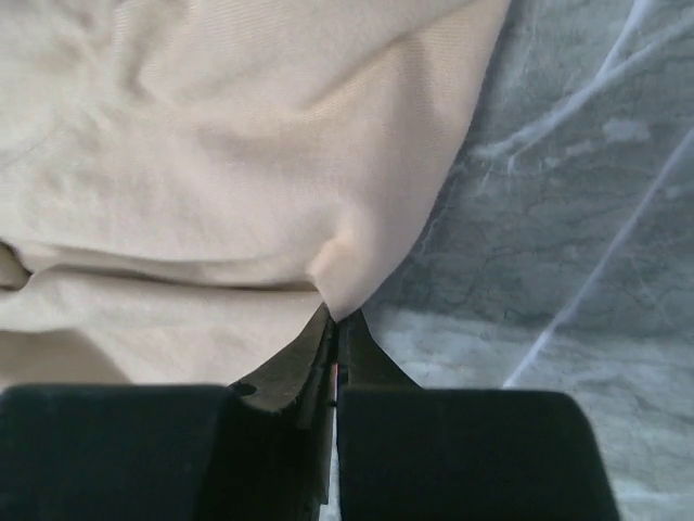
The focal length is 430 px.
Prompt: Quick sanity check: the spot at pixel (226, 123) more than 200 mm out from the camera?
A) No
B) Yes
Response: A

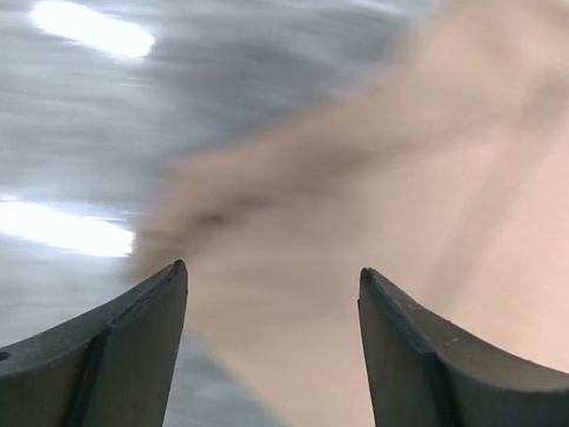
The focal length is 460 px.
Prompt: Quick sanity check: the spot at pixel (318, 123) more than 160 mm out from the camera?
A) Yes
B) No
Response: A

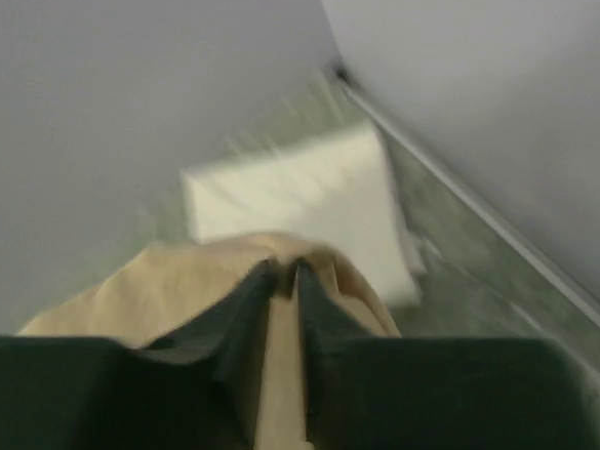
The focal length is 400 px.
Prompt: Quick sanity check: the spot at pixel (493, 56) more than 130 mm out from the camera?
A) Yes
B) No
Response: A

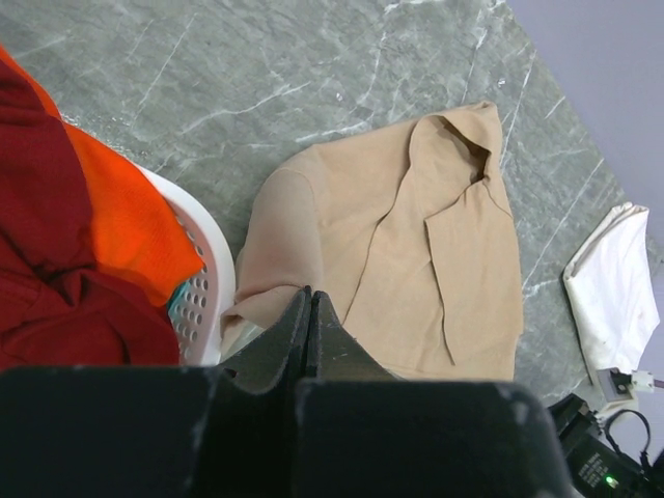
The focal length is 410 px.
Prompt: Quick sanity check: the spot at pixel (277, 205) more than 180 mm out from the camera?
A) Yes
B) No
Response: A

